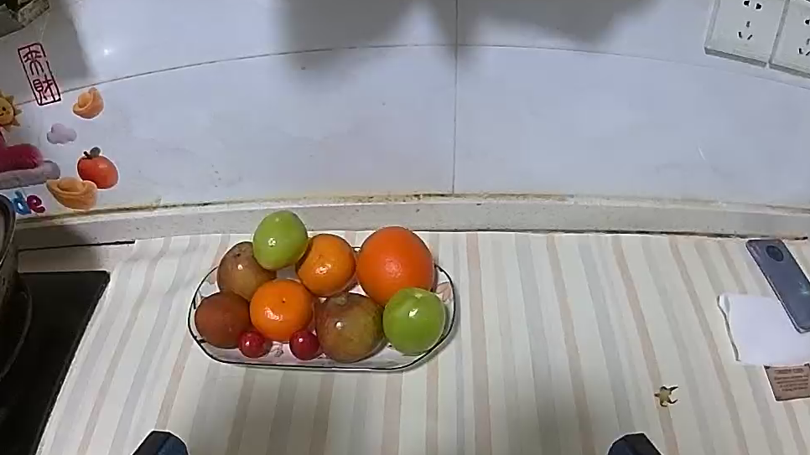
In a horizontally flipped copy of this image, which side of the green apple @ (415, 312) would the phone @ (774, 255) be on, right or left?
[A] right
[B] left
B
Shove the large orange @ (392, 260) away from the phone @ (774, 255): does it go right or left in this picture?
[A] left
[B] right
A
